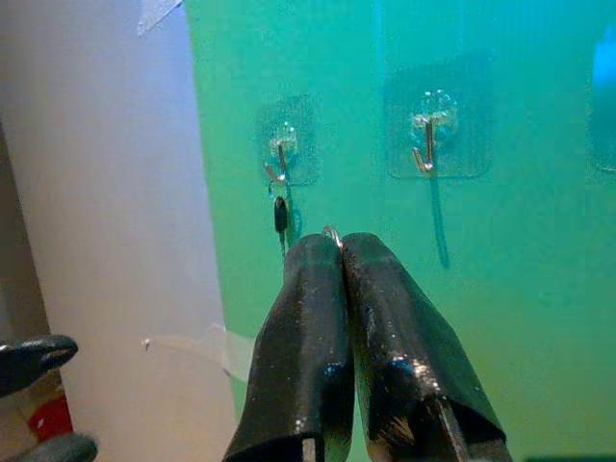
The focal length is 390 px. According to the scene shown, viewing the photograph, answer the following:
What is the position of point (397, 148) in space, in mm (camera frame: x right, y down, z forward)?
(48, -42, 209)

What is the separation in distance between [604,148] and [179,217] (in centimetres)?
35.3

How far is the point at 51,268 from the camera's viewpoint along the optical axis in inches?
32.73

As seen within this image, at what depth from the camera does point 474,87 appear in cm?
17.7

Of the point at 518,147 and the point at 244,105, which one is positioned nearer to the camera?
the point at 518,147

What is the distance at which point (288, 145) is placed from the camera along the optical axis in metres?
0.266

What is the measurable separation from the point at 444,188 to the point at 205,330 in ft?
0.994

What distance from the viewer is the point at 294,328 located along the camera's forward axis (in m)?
0.063

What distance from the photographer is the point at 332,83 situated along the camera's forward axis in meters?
0.231

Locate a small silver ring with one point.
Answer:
(329, 231)

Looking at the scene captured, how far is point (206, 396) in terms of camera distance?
1.422 feet

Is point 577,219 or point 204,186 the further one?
point 204,186

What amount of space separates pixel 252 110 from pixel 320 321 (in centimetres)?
24.7

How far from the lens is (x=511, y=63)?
6.51 inches

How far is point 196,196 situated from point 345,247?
0.305 m

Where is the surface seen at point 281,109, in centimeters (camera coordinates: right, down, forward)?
(-1.8, -7.9, 26.4)

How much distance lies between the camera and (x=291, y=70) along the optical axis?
252 millimetres

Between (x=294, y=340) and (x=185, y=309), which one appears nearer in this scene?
(x=294, y=340)
